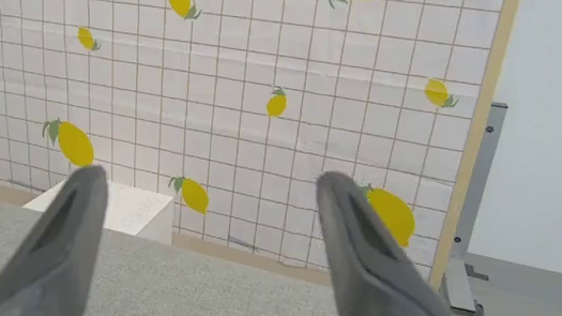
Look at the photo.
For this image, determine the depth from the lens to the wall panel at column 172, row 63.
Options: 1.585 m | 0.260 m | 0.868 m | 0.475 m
0.868 m
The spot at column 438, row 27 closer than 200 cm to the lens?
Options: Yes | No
Yes
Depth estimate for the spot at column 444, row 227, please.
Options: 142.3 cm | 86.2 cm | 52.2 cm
86.2 cm
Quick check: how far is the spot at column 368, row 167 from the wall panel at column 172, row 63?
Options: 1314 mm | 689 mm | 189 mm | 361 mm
361 mm
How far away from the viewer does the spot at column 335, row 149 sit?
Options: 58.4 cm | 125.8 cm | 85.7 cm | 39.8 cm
85.7 cm
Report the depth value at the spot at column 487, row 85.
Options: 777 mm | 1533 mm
777 mm
